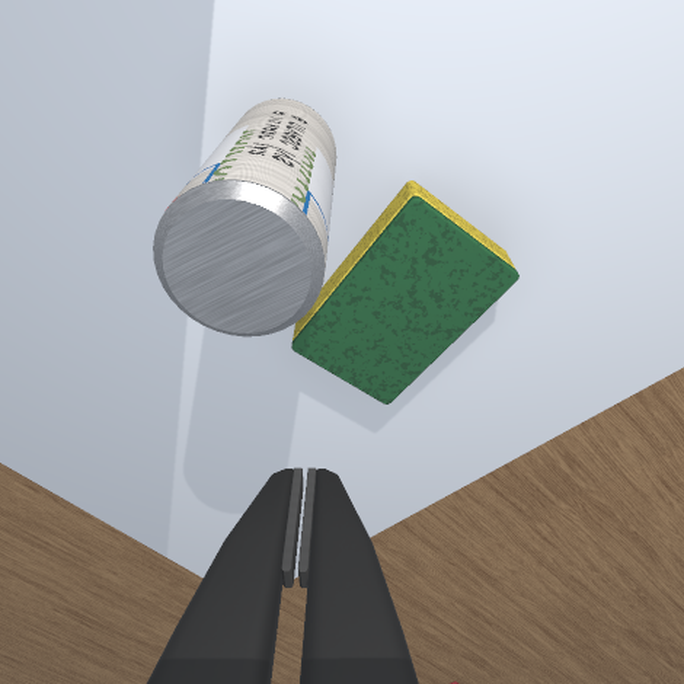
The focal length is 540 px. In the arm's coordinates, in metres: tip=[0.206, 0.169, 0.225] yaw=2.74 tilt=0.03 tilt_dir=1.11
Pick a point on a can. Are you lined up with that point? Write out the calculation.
Can: at (252, 224)
Where the gripper would land: (336, 168)
Gap right in the image ≈ -0.020 m
Gap up in the image ≈ 0.023 m (as if seen from straight overhead; perspective puts the point's pixel below the landing spot)
Image right, in the arm's axes = (cos(yaw), sin(yaw)) = (cos(2.74), sin(2.74)) = (-0.920, 0.391)
Image up, in the arm's axes = (-sin(yaw), cos(yaw)) = (-0.391, -0.920)
Move = gap right · image right + gap up · image up = -0.020 · (-0.920, 0.391) + 0.023 · (-0.391, -0.920) = (0.009, -0.029) m
New position = tip + move = (0.206, 0.169) + (0.009, -0.029) = (0.215, 0.140) m
Distance to move = √(0.009² + (-0.029)²) = 0.030 m
Lined up (within 0.02 m)? 0.030 ≥ 0.02, so no
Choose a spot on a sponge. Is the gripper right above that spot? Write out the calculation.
Sponge: at (403, 296)
Where the gripper would land: (336, 168)
Gap right in the image ≈ 0.035 m
Gap up in the image ≈ -0.060 m
Image right, in the arm's axes = (cos(yaw), sin(yaw)) = (cos(2.74), sin(2.74)) = (-0.920, 0.391)
Image up, in the arm's axes = (-sin(yaw), cos(yaw)) = (-0.391, -0.920)
Move = gap right · image right + gap up · image up = 0.035 · (-0.920, 0.391) + (-0.060) · (-0.391, -0.920) = (-0.009, 0.069) m
New position = tip + move = (0.206, 0.169) + (-0.009, 0.069) = (0.197, 0.238) m
Distance to move = √((-0.009)² + 0.069²) = 0.070 m
Lined up (within 0.02 m)? 0.070 ≥ 0.02, so no
